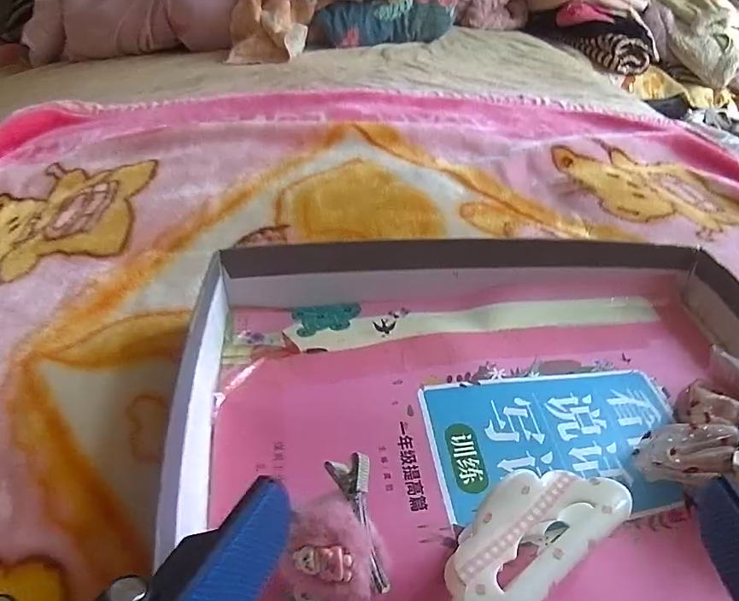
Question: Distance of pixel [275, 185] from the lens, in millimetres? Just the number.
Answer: 424

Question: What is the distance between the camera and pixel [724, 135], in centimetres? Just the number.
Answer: 113.0

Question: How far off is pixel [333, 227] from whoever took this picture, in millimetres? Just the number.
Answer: 370

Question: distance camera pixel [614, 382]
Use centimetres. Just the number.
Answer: 24.3

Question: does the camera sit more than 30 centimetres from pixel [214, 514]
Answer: No

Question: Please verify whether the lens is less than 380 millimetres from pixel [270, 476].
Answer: Yes

